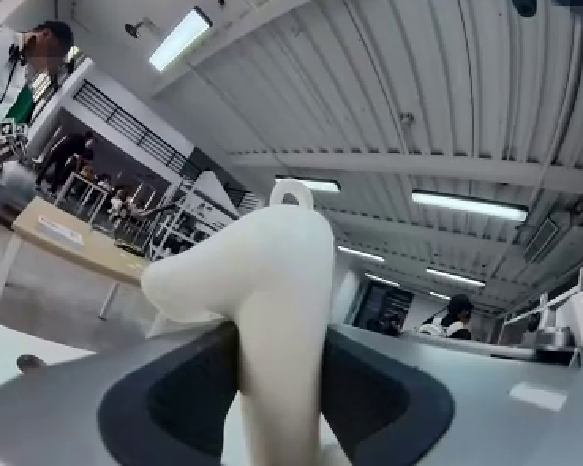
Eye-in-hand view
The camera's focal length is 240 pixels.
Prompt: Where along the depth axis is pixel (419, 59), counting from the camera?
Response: 1.397 m

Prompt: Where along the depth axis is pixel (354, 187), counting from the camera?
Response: 3.723 m

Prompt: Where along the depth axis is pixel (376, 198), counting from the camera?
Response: 3.750 m

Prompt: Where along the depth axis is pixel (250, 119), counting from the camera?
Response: 3.113 m

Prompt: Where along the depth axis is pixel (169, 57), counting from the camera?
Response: 1.809 m

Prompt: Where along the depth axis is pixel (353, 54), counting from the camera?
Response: 1.588 m

